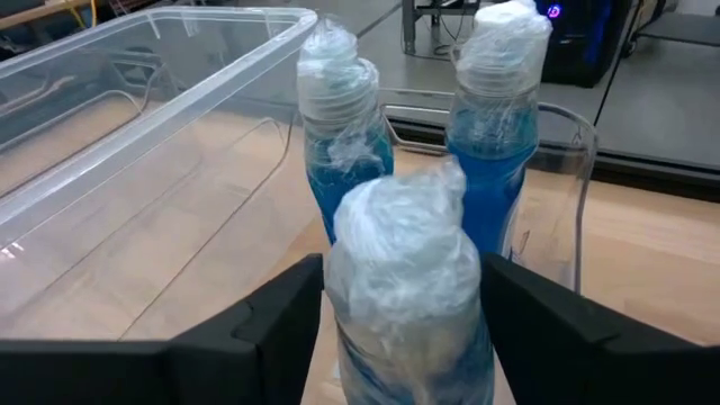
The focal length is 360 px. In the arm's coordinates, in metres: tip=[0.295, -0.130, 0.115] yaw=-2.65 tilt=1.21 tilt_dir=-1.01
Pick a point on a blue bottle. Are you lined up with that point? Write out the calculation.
Blue bottle: at (411, 282)
Spot straight below the gripper: (396, 265)
Error right in the image ≈ 0.004 m
Error up in the image ≈ -0.017 m
Image right, in the arm's axes = (cos(yaw), sin(yaw)) = (cos(-2.65), sin(-2.65)) = (-0.882, -0.472)
Image up, in the arm's axes = (-sin(yaw), cos(yaw)) = (0.472, -0.882)
Move = error right * image right + error up * image up = 0.004 * (-0.882, -0.472) + (-0.017) * (0.472, -0.882) = (-0.012, 0.013) m
Target = tip + move = (0.295, -0.130) + (-0.012, 0.013) = (0.283, -0.117) m
Distance to move = sqrt((-0.012)^2 + 0.013^2) = 0.018 m
Lined up (within 0.02 m)? 0.018 < 0.02, so yes
